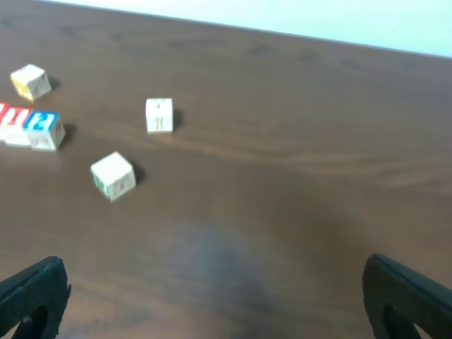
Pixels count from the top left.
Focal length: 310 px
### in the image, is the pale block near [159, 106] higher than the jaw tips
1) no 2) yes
2)

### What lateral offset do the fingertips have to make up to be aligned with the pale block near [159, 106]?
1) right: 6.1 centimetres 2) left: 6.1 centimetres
2)

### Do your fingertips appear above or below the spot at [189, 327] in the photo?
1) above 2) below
1)

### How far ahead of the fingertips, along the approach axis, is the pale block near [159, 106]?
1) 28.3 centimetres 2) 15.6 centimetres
1)

